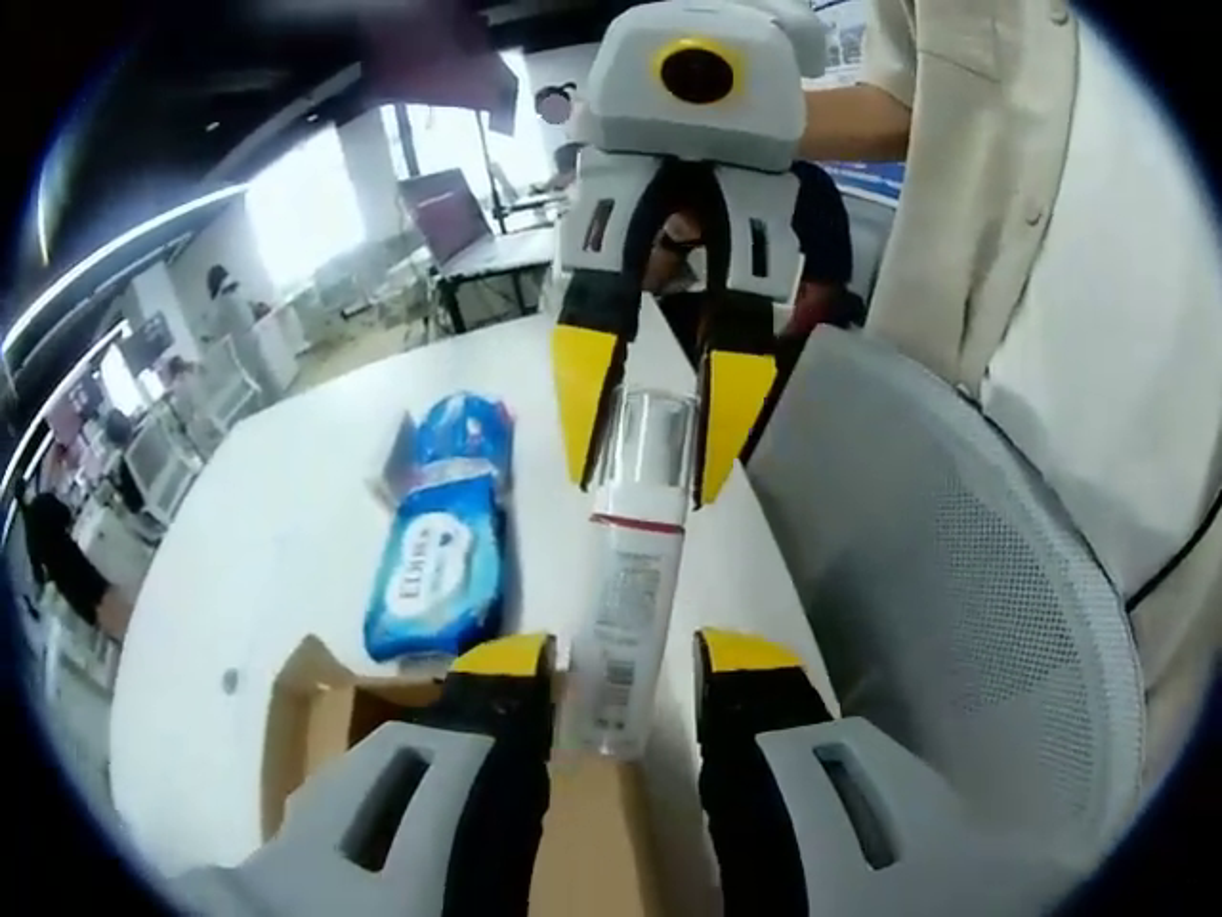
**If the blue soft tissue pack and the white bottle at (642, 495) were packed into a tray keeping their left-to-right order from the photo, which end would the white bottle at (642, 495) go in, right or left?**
right

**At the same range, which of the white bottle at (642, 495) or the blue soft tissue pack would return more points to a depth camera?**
the blue soft tissue pack

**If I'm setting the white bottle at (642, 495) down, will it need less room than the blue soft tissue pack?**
yes

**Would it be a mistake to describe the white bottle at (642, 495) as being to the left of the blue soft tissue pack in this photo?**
yes

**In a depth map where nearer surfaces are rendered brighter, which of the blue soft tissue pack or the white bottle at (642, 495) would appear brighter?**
the white bottle

